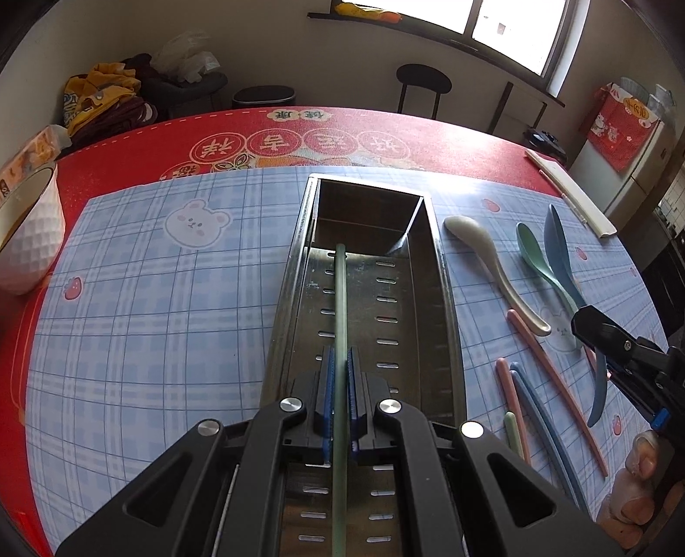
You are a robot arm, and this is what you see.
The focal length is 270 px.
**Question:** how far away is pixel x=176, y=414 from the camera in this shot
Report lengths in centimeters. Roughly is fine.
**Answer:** about 12 cm

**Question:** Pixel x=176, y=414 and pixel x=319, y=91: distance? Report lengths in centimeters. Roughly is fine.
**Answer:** about 117 cm

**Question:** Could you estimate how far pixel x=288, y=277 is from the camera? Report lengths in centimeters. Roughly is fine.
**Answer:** about 14 cm

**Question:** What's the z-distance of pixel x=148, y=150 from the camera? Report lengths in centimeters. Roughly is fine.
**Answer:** about 27 cm

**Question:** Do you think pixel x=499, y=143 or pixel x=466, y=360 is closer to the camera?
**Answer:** pixel x=466, y=360

